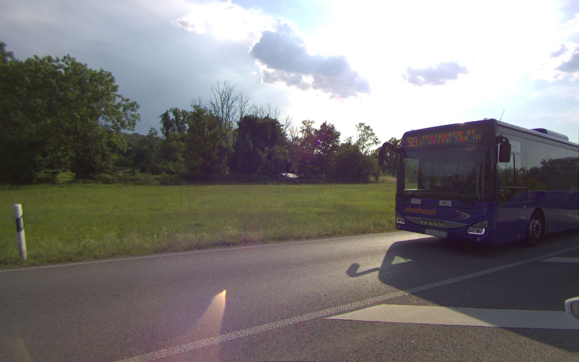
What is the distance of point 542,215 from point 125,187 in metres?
29.8

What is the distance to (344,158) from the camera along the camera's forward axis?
64573 mm

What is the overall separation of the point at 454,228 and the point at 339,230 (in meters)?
3.20

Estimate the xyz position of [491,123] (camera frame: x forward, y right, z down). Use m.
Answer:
(7.24, 4.87, -1.40)

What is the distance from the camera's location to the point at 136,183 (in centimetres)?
3499

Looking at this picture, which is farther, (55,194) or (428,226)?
(55,194)

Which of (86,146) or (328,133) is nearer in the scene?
(86,146)

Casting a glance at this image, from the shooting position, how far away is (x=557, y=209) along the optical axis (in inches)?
344

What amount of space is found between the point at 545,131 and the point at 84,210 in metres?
17.8

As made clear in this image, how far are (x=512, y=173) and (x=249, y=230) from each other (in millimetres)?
6714

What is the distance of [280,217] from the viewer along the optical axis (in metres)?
12.7

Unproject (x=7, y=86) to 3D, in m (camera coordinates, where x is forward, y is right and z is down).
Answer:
(27.36, -26.16, -8.55)

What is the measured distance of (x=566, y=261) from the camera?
603cm

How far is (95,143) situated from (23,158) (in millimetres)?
7910

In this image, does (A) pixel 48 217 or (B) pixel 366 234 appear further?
(A) pixel 48 217

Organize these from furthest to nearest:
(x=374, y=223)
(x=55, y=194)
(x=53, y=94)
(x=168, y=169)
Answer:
(x=168, y=169)
(x=53, y=94)
(x=55, y=194)
(x=374, y=223)

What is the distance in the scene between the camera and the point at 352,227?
9.82 meters

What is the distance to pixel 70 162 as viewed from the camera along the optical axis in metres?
33.6

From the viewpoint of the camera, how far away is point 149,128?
145 feet

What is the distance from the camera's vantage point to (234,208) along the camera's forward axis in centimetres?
1462

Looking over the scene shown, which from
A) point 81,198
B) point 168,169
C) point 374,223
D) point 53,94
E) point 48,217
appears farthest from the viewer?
point 168,169

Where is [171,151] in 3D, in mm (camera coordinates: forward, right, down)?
(50204, -20368, -5062)

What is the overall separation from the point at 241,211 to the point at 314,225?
4.54 meters
